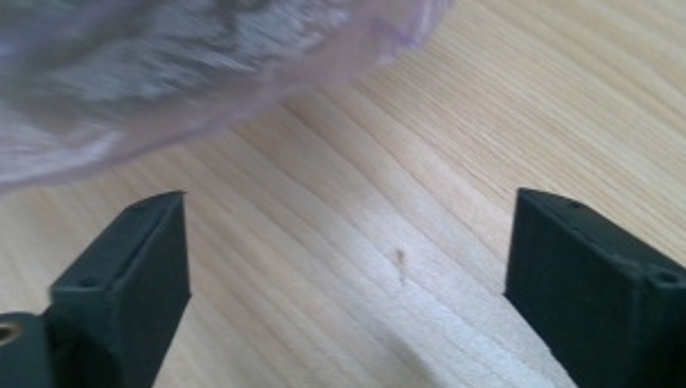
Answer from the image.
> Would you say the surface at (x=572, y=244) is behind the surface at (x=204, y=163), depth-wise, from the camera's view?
no
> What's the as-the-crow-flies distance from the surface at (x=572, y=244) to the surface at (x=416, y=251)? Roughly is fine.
6 centimetres
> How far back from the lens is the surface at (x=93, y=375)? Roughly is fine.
7 centimetres
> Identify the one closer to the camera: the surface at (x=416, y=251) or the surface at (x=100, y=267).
the surface at (x=100, y=267)
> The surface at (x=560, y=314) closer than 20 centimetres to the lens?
yes
